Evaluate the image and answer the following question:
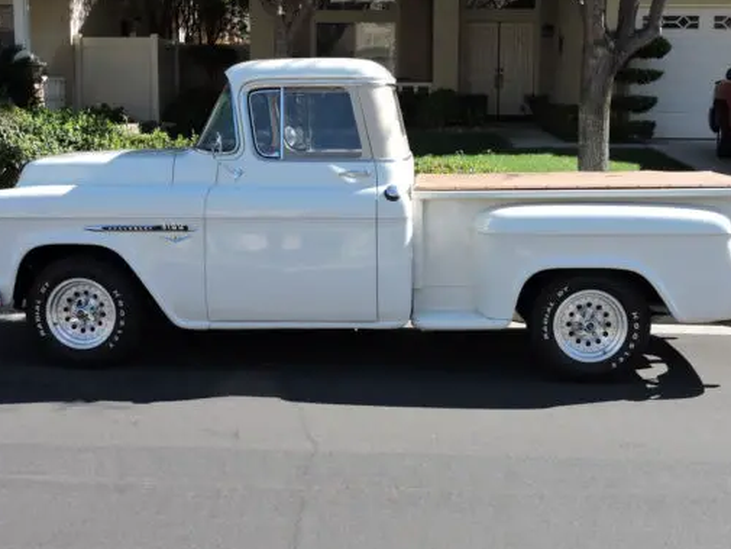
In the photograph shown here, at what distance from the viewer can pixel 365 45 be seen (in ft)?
79.8

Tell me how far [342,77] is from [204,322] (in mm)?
1854

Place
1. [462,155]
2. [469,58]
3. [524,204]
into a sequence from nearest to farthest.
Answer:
1. [524,204]
2. [462,155]
3. [469,58]

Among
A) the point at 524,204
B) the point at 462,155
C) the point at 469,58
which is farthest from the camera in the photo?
the point at 469,58

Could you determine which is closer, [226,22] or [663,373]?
[663,373]

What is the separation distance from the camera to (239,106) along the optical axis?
6.99 m

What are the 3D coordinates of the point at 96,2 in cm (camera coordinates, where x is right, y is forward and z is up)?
(-560, 2184, 566)

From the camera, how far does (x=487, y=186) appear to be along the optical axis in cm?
700

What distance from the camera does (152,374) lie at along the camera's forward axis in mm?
7217

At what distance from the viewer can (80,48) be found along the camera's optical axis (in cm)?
2064

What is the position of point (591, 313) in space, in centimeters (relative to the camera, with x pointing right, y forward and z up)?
(149, 697, -26)

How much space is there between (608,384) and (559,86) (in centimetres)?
1743

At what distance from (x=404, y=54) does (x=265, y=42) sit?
355 centimetres

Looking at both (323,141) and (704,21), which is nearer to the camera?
(323,141)

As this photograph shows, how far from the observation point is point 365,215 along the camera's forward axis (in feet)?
22.2

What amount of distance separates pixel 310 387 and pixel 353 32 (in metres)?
18.3

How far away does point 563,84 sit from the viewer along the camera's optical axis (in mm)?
22958

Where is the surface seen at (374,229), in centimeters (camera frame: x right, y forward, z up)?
(6, 677, 29)

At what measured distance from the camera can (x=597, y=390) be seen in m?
6.91

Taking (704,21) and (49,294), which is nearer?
(49,294)

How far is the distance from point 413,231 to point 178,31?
21.2 meters

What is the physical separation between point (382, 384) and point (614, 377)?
1.56m

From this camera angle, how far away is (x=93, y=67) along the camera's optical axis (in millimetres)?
20815
